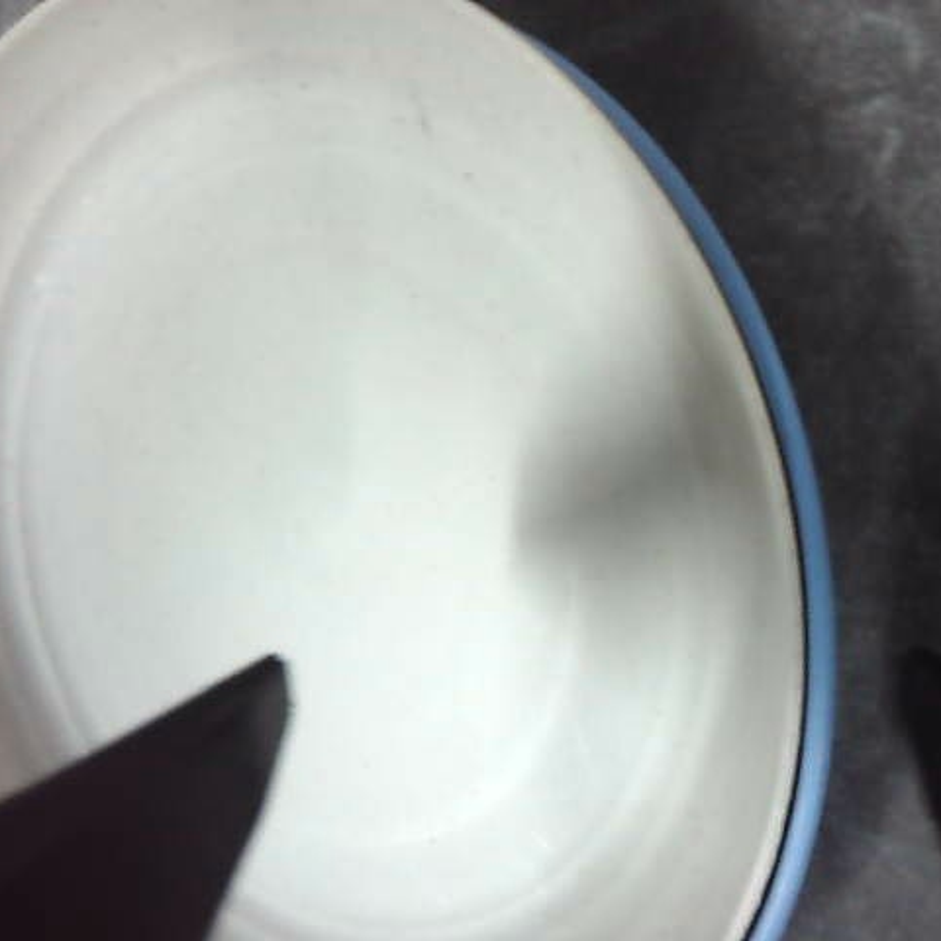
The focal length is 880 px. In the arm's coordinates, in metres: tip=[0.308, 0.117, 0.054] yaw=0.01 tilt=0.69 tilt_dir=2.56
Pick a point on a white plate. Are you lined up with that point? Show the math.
White plate: at (353, 371)
Going straight down, the gripper lands at: (666, 656)
Gap right in the picture ≈ -0.065 m
Gap up in the picture ≈ 0.047 m
Picture right, in the arm's axes = (cos(yaw), sin(yaw)) = (cos(0.01), sin(0.01)) = (1.000, 0.010)
Picture up, in the arm's axes = (-sin(yaw), cos(yaw)) = (-0.010, 1.000)
Move = gap right × picture right + gap up × picture up = -0.065 × (1.000, 0.010) + 0.047 × (-0.010, 1.000) = (-0.065, 0.046) m
Goal = tip + move = (0.308, 0.117) + (-0.065, 0.046) = (0.243, 0.163) m
Length of the move = √((-0.065)² + 0.046²) = 0.080 m
Lined up (within 0.02 m)? 0.080 ≥ 0.02, so no
